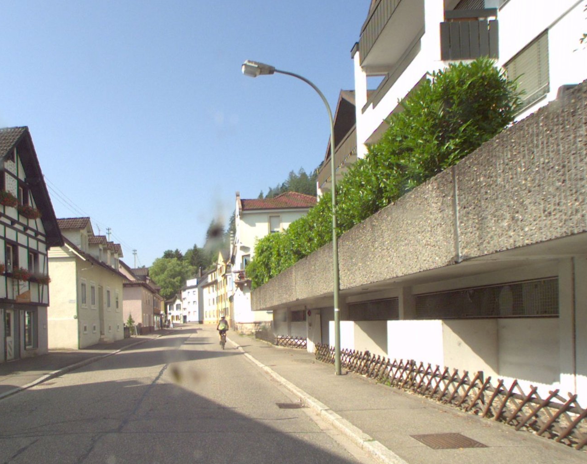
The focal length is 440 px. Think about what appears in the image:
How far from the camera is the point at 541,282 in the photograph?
26.0ft

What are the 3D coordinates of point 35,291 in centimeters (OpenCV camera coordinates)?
(-1144, 242, 1764)

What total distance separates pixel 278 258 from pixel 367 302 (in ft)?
24.0

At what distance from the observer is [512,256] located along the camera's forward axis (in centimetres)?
682

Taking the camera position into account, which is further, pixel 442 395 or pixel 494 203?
pixel 442 395

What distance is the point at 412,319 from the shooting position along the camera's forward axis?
9.43 meters

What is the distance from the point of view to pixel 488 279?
8984 mm

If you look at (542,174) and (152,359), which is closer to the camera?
(542,174)

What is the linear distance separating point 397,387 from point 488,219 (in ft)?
13.5

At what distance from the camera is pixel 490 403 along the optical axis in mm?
7342

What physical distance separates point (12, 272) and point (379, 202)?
13.5 metres

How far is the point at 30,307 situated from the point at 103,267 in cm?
905

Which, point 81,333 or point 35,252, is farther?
point 81,333

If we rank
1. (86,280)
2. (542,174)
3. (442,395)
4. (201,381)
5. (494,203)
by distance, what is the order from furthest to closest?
(86,280), (201,381), (442,395), (494,203), (542,174)

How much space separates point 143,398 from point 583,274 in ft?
22.8

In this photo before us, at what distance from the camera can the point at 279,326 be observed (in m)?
29.8

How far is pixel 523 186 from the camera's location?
552 cm

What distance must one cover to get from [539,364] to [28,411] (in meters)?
8.52

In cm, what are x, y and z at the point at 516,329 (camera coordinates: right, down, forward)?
(355, 165, 818)

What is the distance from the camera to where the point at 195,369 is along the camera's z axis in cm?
1274

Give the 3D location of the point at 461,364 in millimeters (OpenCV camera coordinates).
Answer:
(2847, 2350, 8377)

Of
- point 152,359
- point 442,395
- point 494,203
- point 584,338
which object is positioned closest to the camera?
point 494,203

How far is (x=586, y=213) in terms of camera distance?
4.74 m
